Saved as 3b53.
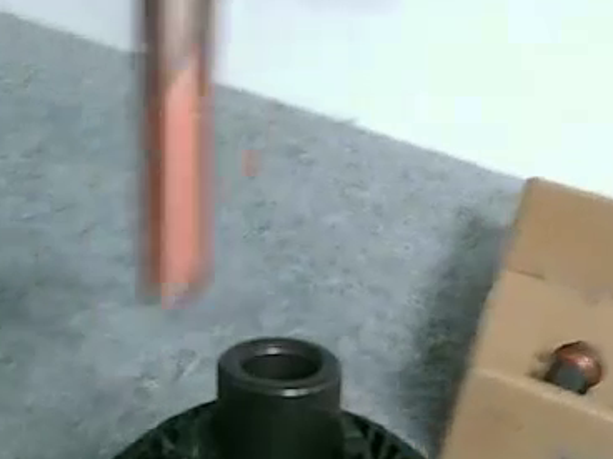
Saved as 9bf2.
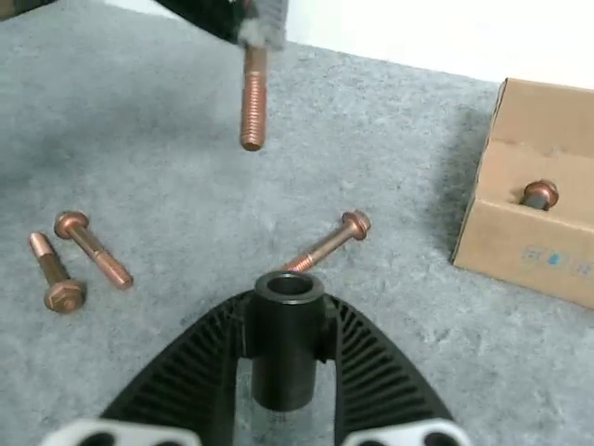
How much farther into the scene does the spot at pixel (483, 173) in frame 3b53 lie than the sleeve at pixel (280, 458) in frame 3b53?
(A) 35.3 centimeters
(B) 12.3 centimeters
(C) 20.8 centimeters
(A) 35.3 centimeters
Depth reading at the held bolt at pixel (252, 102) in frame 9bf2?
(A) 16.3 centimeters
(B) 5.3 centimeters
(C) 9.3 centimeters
(A) 16.3 centimeters
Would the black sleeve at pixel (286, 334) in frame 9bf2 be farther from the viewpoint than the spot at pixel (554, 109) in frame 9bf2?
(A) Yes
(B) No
(B) No
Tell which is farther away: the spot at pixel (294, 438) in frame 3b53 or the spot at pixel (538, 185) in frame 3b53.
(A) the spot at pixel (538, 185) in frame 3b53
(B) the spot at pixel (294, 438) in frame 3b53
(A) the spot at pixel (538, 185) in frame 3b53
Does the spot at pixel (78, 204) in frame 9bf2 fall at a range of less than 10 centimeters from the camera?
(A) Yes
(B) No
(B) No
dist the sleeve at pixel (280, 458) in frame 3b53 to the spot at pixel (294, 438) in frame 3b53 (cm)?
0.3 centimeters.
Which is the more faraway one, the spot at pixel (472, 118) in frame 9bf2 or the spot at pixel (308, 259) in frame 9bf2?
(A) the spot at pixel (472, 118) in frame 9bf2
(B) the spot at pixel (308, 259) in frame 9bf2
(A) the spot at pixel (472, 118) in frame 9bf2
